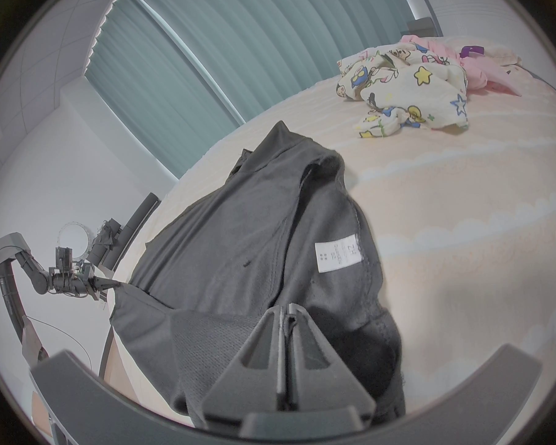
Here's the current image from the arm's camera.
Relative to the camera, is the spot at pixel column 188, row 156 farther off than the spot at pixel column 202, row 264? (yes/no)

yes

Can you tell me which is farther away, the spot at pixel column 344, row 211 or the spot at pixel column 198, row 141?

spot at pixel column 198, row 141

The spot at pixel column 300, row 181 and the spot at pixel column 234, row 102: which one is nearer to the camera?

spot at pixel column 300, row 181

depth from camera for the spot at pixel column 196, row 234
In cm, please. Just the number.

25.5

